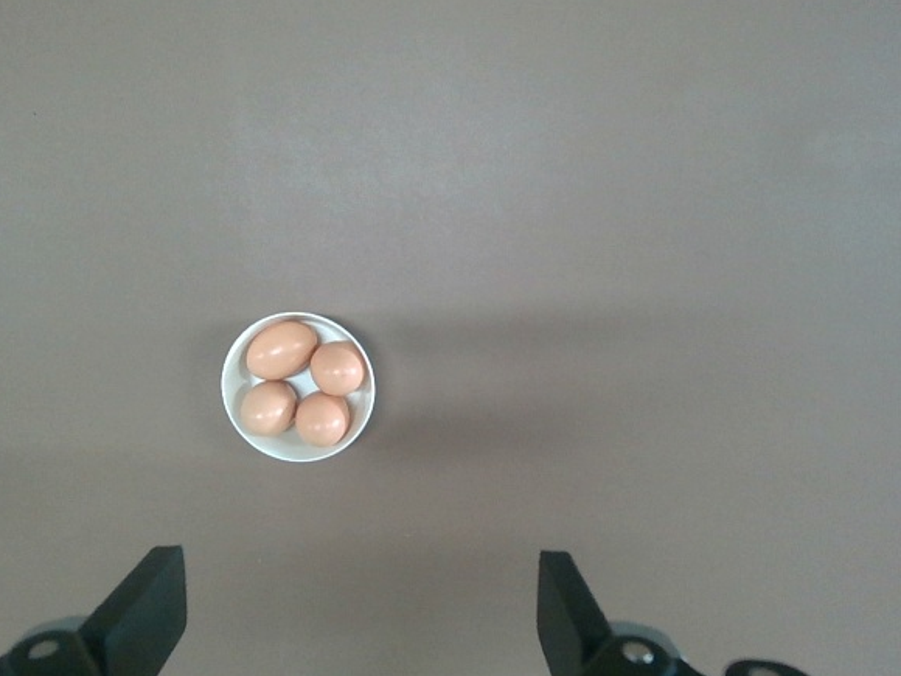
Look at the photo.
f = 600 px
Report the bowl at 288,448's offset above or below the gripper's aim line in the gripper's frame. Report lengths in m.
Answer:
Down 0.06 metres
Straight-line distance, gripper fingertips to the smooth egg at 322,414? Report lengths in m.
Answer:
About 0.31 metres
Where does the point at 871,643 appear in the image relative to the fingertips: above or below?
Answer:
Below
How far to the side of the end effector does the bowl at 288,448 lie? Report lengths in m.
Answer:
Left 0.08 metres
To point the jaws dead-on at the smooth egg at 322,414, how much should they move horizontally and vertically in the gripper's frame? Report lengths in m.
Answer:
Left 0.05 metres, down 0.03 metres
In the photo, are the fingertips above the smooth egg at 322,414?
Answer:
No
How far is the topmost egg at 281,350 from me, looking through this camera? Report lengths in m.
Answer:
About 0.47 metres
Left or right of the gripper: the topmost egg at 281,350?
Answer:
Left
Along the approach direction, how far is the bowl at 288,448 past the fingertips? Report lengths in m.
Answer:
About 0.31 metres
